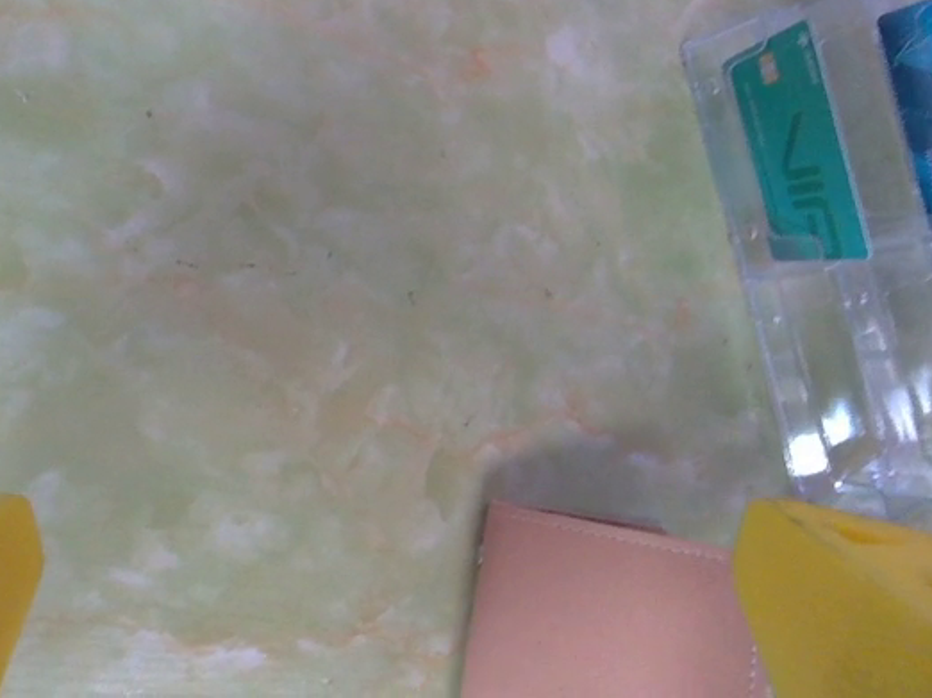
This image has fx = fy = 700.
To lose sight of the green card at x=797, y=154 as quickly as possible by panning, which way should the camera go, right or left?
left
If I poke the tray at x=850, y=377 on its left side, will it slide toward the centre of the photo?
no
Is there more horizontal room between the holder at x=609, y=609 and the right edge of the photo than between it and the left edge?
no
